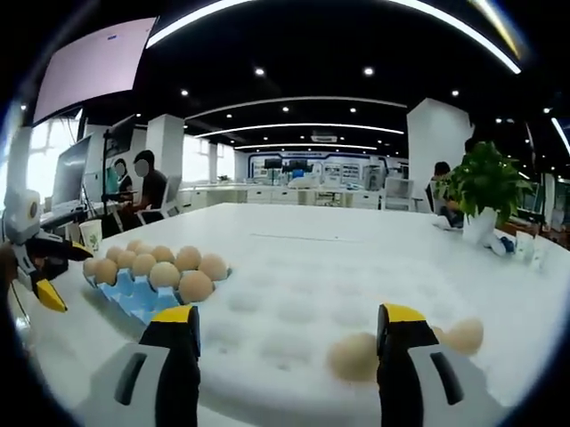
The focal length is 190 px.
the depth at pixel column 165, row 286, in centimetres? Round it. 17
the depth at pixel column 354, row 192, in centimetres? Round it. 262
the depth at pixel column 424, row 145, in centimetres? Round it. 262
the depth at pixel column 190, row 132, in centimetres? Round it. 478
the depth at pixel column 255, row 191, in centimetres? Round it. 289
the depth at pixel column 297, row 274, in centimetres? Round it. 24
